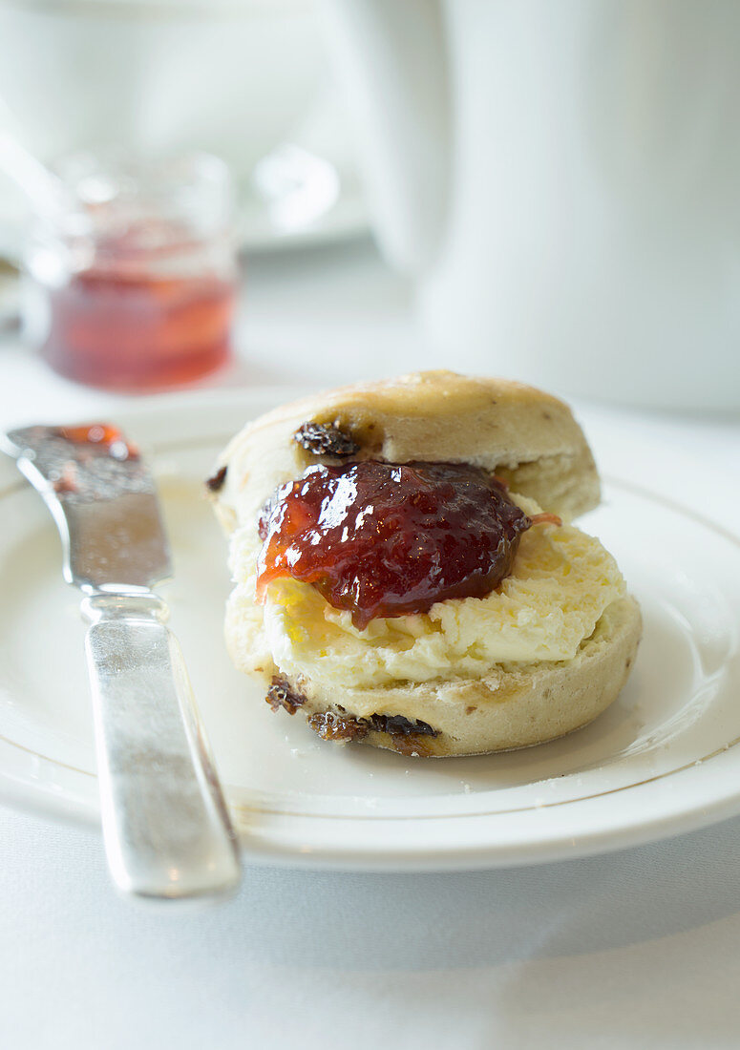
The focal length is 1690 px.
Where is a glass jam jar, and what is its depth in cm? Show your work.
Location: (135, 271)
Edges: (105, 387), (161, 159)
Size in the image = √((161 − 105)² + (387 − 159)²) = 235 px
Real size ≈ 6.0 cm
Depth = focal length × real size / size in the image = 1690 × 6.0 / 235 = 43.1 cm
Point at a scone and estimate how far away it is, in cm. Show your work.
Location: (422, 566)
Edges: (223, 452), (623, 680)
Size in the image = √((623 − 223)² + (680 − 452)²) = 460 px
Real size ≈ 7.6 cm
Depth = focal length × real size / size in the image = 1690 × 7.6 / 460 = 27.9 cm
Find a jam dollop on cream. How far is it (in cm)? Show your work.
Location: (391, 535)
Edges: (263, 539), (559, 523)
Size in the image = √((559 − 263)² + (539 − 523)²) = 296 px
Real size ≈ 4.9 cm
Depth = focal length × real size / size in the image = 1690 × 4.9 / 296 = 28.0 cm
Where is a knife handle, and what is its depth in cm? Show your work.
Location: (154, 757)
Edges: (117, 596), (185, 895)
Size in the image = √((185 − 117)² + (895 − 596)²) = 307 px
Real size ≈ 4.4 cm
Depth = focal length × real size / size in the image = 1690 × 4.4 / 307 = 24.2 cm
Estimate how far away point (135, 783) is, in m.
0.238
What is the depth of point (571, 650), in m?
0.272
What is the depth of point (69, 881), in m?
0.255
